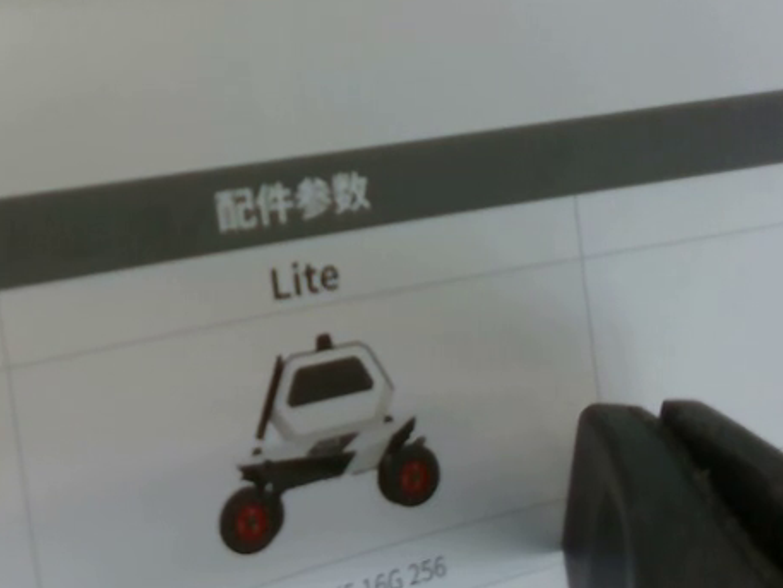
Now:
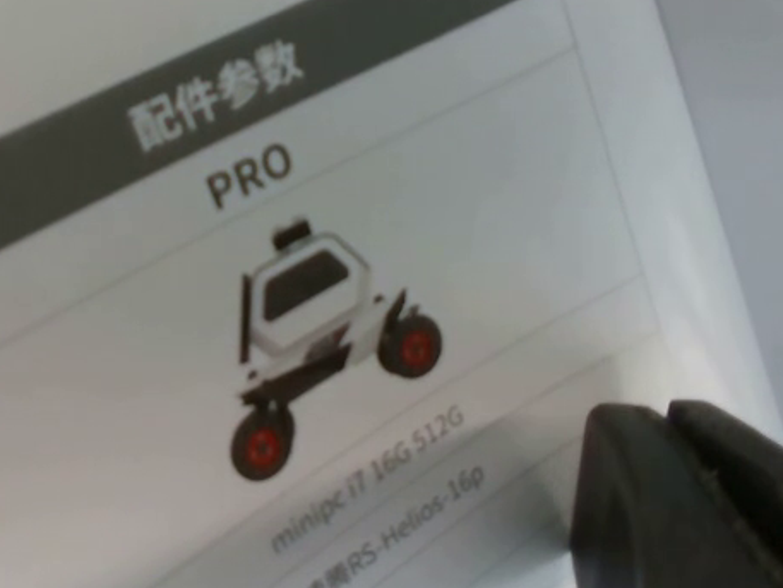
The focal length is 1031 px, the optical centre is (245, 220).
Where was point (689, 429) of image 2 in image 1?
on the gripper
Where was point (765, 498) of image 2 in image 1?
on the gripper
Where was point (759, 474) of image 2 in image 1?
on the gripper
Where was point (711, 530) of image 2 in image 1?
on the gripper
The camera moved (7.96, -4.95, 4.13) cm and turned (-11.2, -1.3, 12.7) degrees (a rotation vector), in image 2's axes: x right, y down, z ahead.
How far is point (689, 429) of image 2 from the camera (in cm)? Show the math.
In image 1: it moves with the camera, so can't triangulate
Depth by eye ~ 10.4 cm
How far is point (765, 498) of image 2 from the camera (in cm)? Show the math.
In image 1: it moves with the camera, so can't triangulate
Depth by eye ~ 9.0 cm
